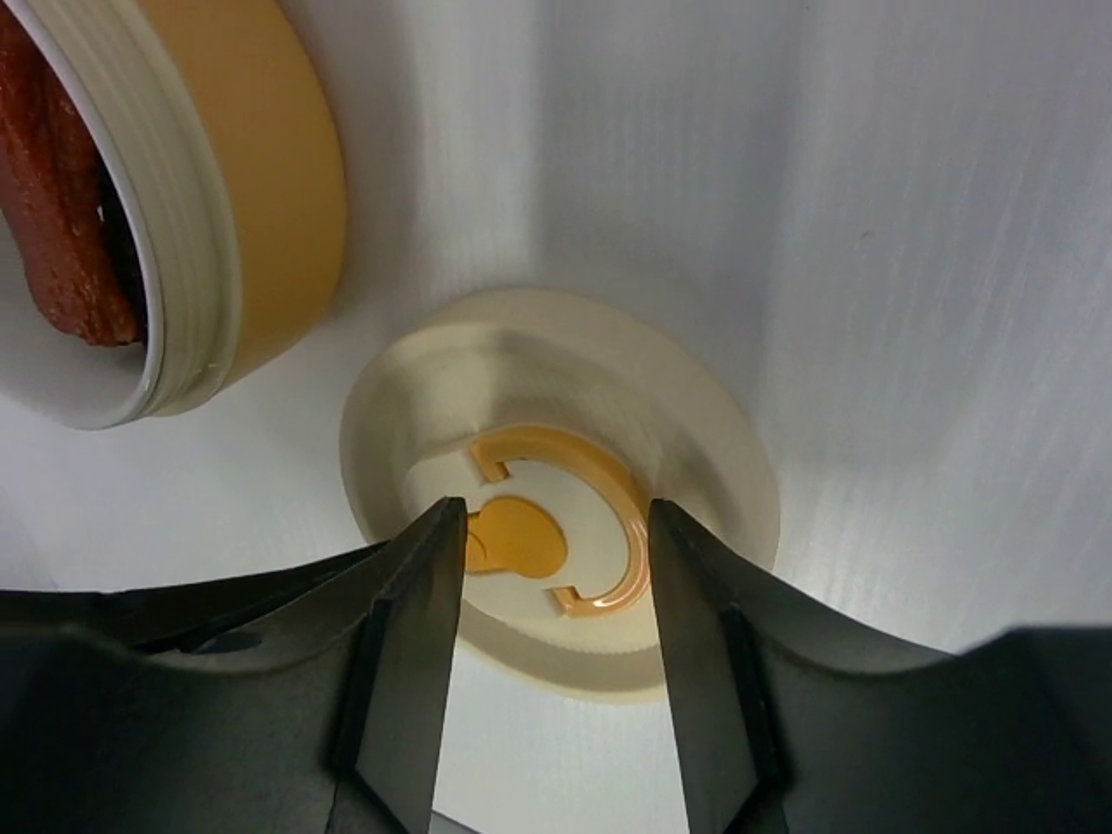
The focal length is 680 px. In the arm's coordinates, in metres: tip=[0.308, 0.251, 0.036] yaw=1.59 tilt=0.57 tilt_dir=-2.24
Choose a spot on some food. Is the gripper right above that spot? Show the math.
Food: pixel (61, 191)
Where the gripper would land: (572, 492)
Error right in the picture ≈ -0.108 m
Error up in the picture ≈ 0.063 m
Picture right, in the arm's axes = (cos(yaw), sin(yaw)) = (cos(1.59), sin(1.59)) = (-0.019, 1.000)
Picture up, in the arm's axes = (-sin(yaw), cos(yaw)) = (-1.000, -0.019)
Move = error right × picture right + error up × picture up = -0.108 × (-0.019, 1.000) + 0.063 × (-1.000, -0.019) = (-0.061, -0.109) m
New position = tip + move = (0.308, 0.251) + (-0.061, -0.109) = (0.247, 0.142) m
Length of the move = √((-0.061)² + (-0.109)²) = 0.125 m
Lined up (within 0.02 m)? 0.125 ≥ 0.02, so no
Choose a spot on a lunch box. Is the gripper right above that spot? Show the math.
Lunch box: pixel (261, 157)
Where the gripper would land: (572, 492)
Error right in the picture ≈ -0.061 m
Error up in the picture ≈ 0.070 m
Picture right, in the arm's axes = (cos(yaw), sin(yaw)) = (cos(1.59), sin(1.59)) = (-0.019, 1.000)
Picture up, in the arm's axes = (-sin(yaw), cos(yaw)) = (-1.000, -0.019)
Move = error right × picture right + error up × picture up = -0.061 × (-0.019, 1.000) + 0.070 × (-1.000, -0.019) = (-0.069, -0.062) m
New position = tip + move = (0.308, 0.251) + (-0.069, -0.062) = (0.239, 0.189) m
Length of the move = √((-0.069)² + (-0.062)²) = 0.093 m
Lined up (within 0.02 m)? 0.093 ≥ 0.02, so no
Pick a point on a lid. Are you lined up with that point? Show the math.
Lid: pixel (539, 365)
Where the gripper would land: (572, 492)
Error right in the picture ≈ -0.008 m
Error up in the picture ≈ 0.029 m
Picture right, in the arm's axes = (cos(yaw), sin(yaw)) = (cos(1.59), sin(1.59)) = (-0.019, 1.000)
Picture up, in the arm's axes = (-sin(yaw), cos(yaw)) = (-1.000, -0.019)
Move = error right × picture right + error up × picture up = -0.008 × (-0.019, 1.000) + 0.029 × (-1.000, -0.019) = (-0.029, -0.009) m
New position = tip + move = (0.308, 0.251) + (-0.029, -0.009) = (0.279, 0.242) m
Length of the move = √((-0.029)² + (-0.009)²) = 0.030 m
Lined up (within 0.02 m)? 0.030 ≥ 0.02, so no
